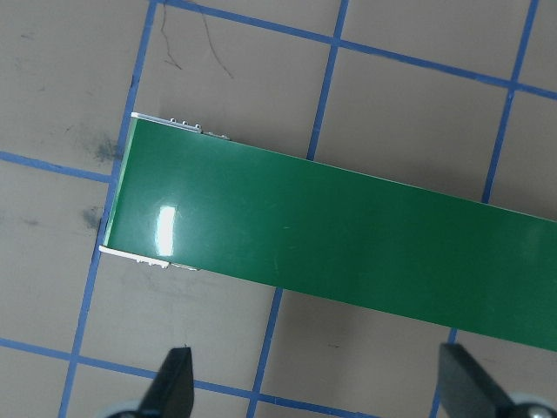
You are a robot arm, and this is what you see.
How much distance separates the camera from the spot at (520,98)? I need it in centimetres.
About 53.9 centimetres.
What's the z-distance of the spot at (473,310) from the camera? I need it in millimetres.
I'd say 466 millimetres.
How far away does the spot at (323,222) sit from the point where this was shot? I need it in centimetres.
About 45.7 centimetres from the camera.
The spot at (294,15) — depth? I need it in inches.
I'd say 20.7 inches.
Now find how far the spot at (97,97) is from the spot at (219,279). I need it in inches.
Around 11.2 inches.
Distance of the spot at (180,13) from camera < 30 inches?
Yes
